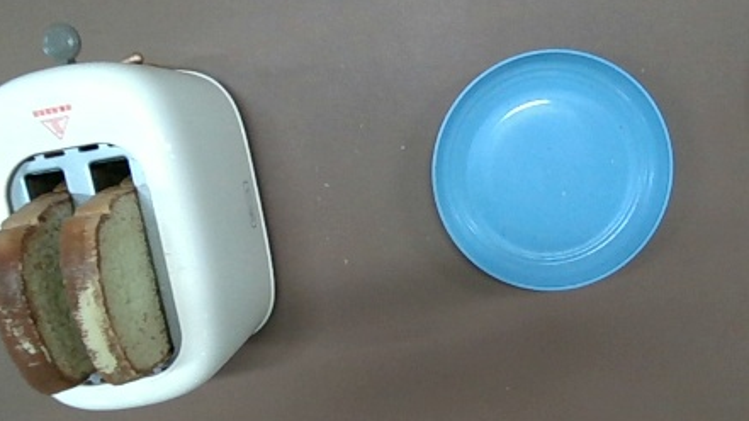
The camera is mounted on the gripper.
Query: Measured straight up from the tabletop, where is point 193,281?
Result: 0.160m
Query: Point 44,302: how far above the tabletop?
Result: 0.215m
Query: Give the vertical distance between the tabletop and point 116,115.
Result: 0.161m
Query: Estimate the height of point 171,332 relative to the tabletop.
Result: 0.156m
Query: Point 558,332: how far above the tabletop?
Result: 0.000m
